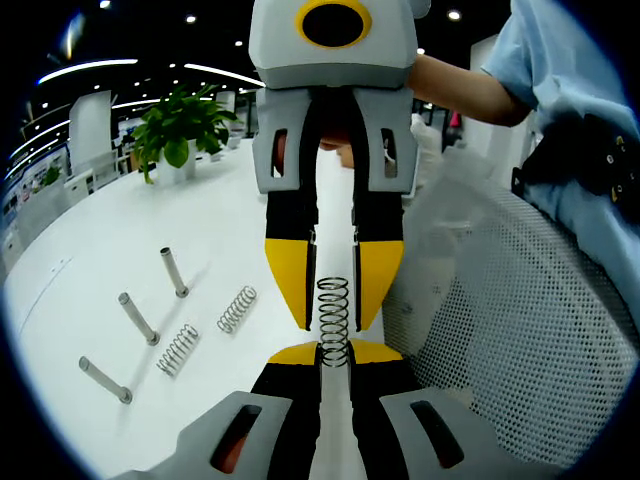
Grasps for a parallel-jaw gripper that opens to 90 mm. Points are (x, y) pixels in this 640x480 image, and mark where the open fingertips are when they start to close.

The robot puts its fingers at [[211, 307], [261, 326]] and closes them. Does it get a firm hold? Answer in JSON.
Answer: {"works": true}

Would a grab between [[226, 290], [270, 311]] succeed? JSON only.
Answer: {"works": true}

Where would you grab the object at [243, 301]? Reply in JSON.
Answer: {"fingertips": [[217, 298], [263, 323]]}

